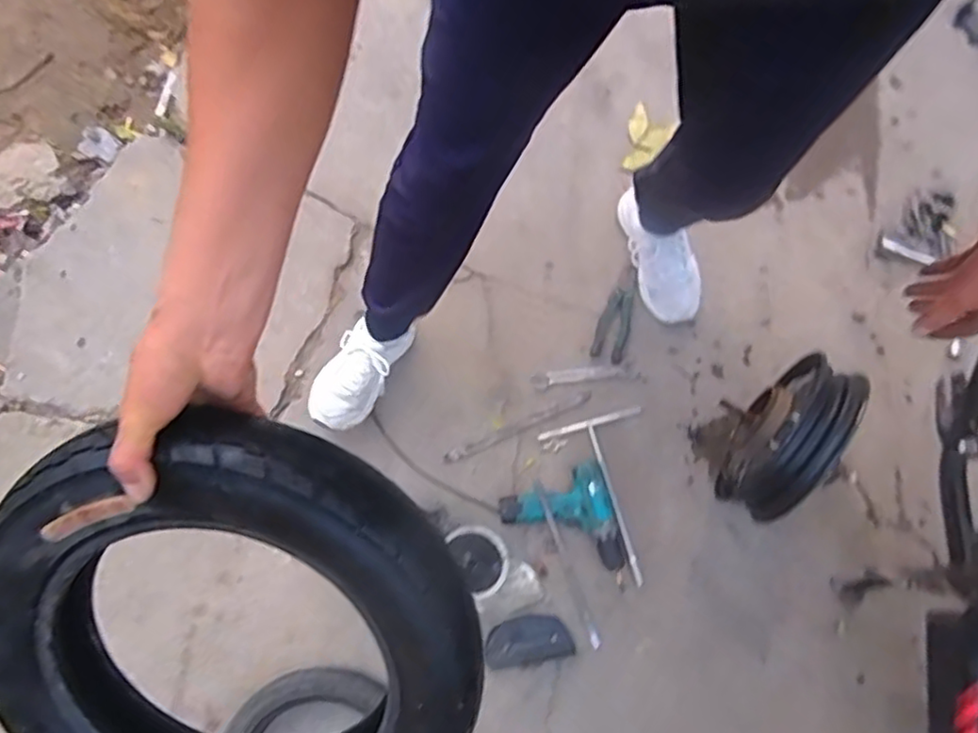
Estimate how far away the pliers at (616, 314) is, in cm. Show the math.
Opposite edges: (635, 269), (610, 362)
True size across the view ≈ 17.6 cm
Apparent size = √((635 - 610)² + (362 - 269)²) = 96 px
Focal length ≈ 650 px
Distance from the camera = focal length · true size / apparent size = 650 · 17.6 / 96 = 119.2 cm
